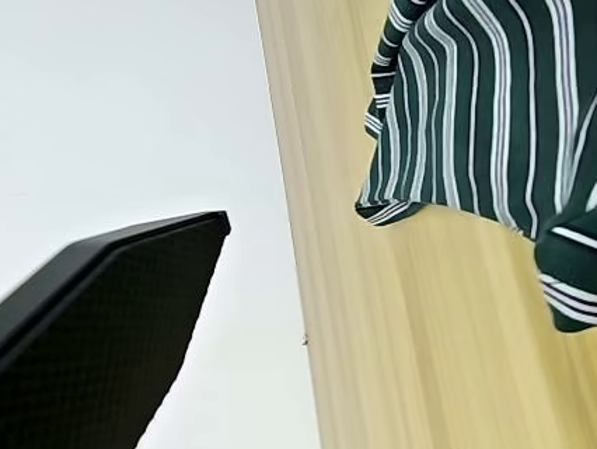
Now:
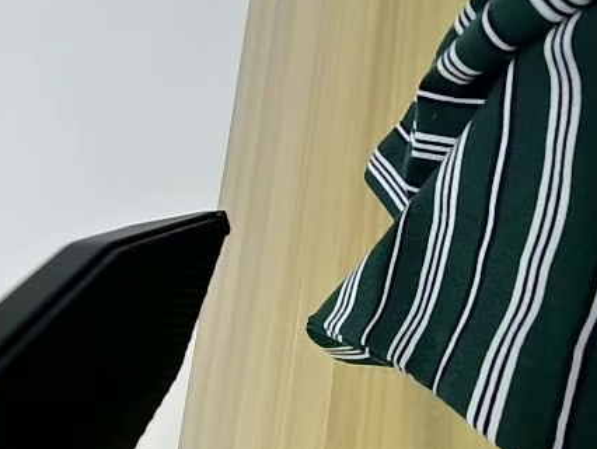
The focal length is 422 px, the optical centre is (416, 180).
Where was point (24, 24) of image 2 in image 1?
[118, 169]
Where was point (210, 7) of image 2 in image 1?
[244, 112]
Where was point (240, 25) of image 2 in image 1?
[269, 118]
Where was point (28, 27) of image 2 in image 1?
[121, 170]
